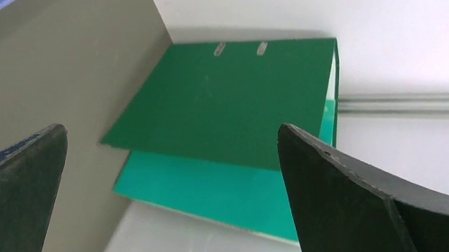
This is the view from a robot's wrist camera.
Tell me whether the folders at column 225, row 106 is left or right of the end effector. Reply in plain English. The answer is right.
Is the gripper going to be short of the folders at column 225, row 106 even after moving 140mm in the direction it points? (yes/no) yes
